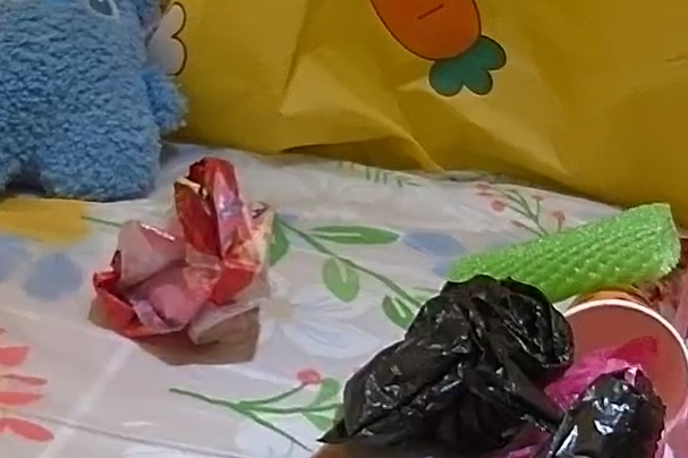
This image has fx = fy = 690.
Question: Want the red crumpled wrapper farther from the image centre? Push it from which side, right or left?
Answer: right

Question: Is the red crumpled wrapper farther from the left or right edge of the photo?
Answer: right

